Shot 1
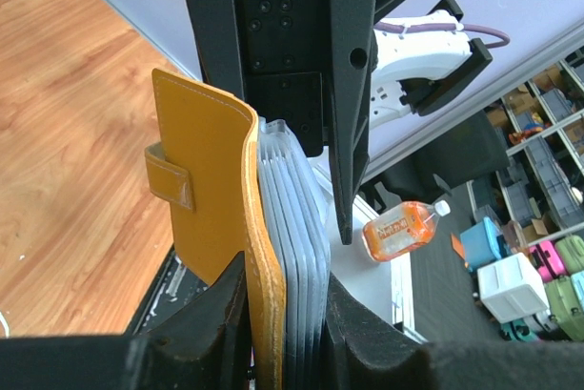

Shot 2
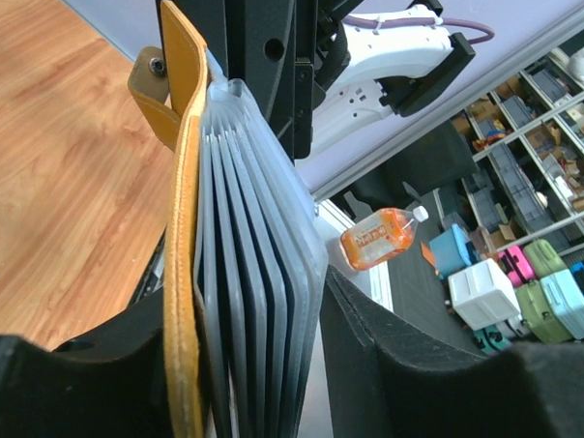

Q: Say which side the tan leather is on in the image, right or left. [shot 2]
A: left
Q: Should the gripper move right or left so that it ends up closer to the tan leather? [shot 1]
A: left
